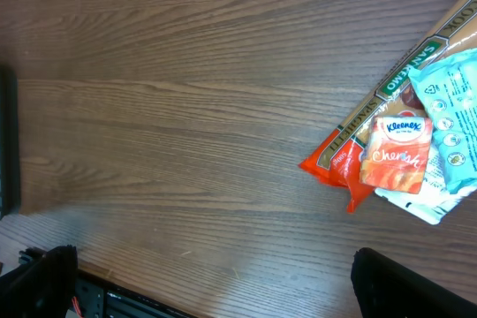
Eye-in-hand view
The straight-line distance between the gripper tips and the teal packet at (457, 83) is 302 mm.
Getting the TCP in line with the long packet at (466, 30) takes 244 mm right and 69 mm up.
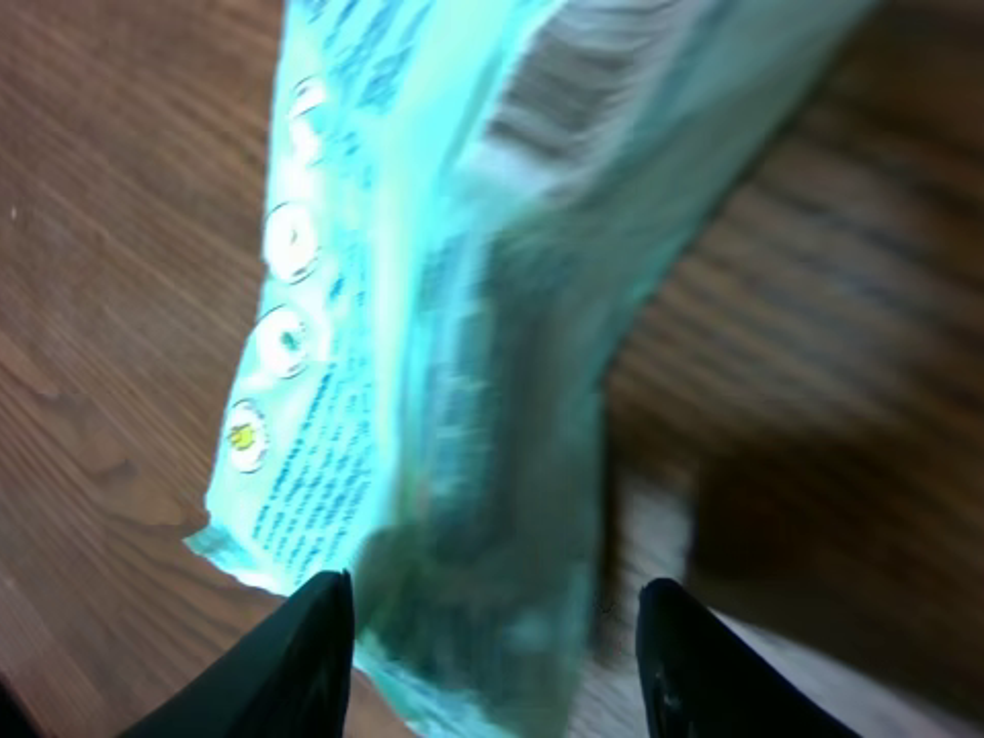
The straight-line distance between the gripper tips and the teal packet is 64 mm.
